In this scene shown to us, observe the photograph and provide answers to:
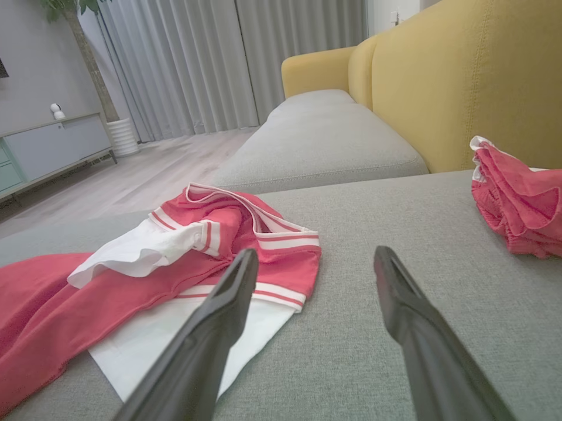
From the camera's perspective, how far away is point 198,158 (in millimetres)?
2700

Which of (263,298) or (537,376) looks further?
(263,298)

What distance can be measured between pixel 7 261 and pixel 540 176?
66.9 centimetres

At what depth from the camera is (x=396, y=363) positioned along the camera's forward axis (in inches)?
6.83

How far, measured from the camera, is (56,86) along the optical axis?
293.4cm

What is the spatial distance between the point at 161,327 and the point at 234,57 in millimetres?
3916

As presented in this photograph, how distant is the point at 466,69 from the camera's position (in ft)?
1.70

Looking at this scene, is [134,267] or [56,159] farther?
[56,159]

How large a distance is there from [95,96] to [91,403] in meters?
3.96

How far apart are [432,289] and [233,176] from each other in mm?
592

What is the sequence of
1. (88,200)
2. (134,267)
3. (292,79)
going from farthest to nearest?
(292,79) → (88,200) → (134,267)

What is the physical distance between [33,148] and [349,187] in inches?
105.51

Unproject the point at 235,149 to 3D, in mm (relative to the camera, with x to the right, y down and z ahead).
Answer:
(-420, -559, 2790)

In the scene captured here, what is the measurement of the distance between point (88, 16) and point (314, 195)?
4.14 meters

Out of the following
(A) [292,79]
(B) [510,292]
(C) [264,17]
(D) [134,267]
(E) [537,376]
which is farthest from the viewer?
(C) [264,17]

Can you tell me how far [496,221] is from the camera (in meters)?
0.26

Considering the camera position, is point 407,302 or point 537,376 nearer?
point 407,302

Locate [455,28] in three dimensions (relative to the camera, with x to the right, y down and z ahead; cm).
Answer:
(33.8, -35.5, 54.4)

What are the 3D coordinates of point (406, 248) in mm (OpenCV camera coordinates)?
(122, 36, 268)

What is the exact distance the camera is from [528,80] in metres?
0.48

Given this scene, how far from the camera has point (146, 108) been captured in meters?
4.00

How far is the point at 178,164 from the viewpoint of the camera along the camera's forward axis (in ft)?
8.55

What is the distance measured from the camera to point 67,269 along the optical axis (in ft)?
0.94
